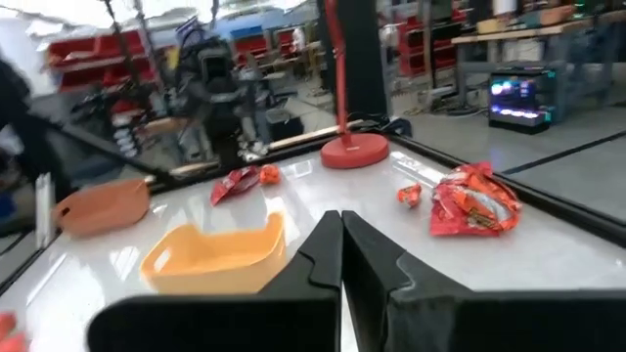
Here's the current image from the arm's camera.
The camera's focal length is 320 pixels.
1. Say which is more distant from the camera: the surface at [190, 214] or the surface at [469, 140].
surface at [469, 140]
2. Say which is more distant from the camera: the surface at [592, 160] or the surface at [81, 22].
surface at [81, 22]
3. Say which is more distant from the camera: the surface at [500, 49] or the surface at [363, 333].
surface at [500, 49]
